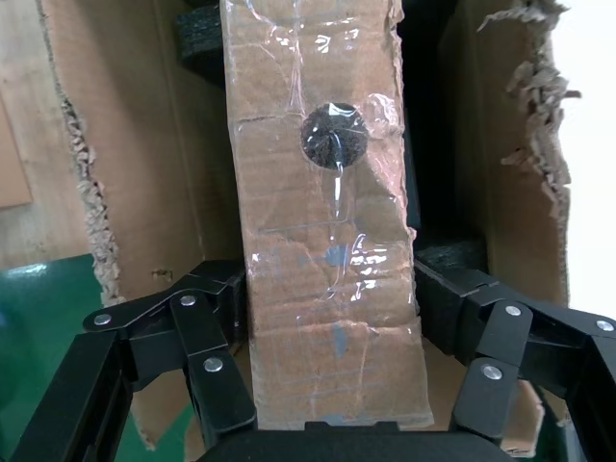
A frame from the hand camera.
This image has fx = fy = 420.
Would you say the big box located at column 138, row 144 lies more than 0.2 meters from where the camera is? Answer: yes
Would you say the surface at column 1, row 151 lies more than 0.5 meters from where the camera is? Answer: yes
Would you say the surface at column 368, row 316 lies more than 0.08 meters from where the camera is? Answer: yes
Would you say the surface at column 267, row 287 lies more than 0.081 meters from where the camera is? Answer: yes
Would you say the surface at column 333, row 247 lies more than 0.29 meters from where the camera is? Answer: no
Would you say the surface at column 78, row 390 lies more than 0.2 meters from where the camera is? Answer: no
